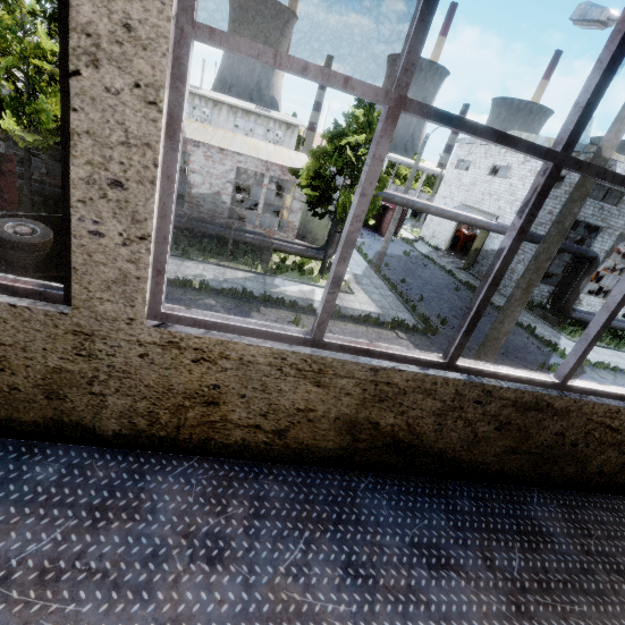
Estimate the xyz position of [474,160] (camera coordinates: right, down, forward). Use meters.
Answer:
(16.51, -15.46, 38.33)

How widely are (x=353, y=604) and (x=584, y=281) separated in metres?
29.1

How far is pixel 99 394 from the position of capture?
2015 millimetres

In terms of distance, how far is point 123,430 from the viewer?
7.06 feet

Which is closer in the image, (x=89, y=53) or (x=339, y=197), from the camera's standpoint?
(x=89, y=53)

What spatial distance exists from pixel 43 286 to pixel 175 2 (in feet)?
4.62

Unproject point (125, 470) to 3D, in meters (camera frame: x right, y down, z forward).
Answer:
(-1.12, 0.94, 2.10)

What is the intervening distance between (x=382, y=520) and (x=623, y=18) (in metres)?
2.86

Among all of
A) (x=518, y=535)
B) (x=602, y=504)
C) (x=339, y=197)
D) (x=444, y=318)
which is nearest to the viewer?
(x=518, y=535)

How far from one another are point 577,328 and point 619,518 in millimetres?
28644

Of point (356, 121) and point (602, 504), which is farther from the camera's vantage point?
point (356, 121)

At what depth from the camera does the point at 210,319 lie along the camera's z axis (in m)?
2.00

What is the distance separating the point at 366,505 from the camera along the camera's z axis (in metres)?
2.38

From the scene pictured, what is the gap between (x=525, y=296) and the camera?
770 cm

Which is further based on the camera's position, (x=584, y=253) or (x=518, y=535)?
(x=584, y=253)

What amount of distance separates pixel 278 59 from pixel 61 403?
2.08 meters

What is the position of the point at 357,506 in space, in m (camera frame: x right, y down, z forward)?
(0.30, 1.28, 2.35)

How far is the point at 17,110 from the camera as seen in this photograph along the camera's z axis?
13311mm

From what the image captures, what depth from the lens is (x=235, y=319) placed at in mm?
2084

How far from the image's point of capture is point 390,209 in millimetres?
38565

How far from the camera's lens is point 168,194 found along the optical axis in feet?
5.51

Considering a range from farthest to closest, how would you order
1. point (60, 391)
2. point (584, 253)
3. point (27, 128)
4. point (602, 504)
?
point (584, 253) → point (27, 128) → point (602, 504) → point (60, 391)

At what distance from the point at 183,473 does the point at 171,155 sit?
1798mm
